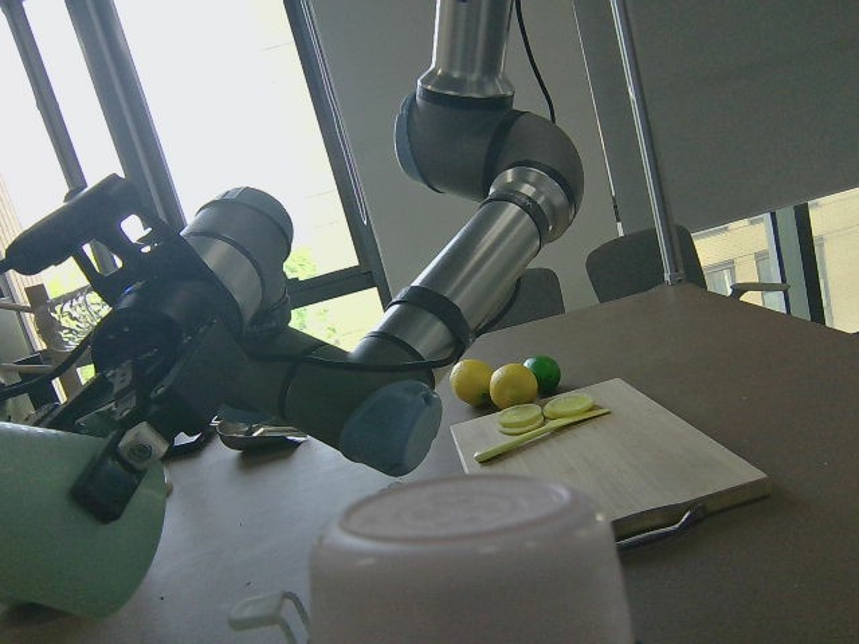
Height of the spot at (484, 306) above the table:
21.1 centimetres
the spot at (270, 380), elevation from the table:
21.4 centimetres
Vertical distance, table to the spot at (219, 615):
0.0 centimetres
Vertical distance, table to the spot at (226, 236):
32.0 centimetres
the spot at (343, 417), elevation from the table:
17.5 centimetres
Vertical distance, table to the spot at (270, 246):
30.6 centimetres
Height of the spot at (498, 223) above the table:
27.4 centimetres
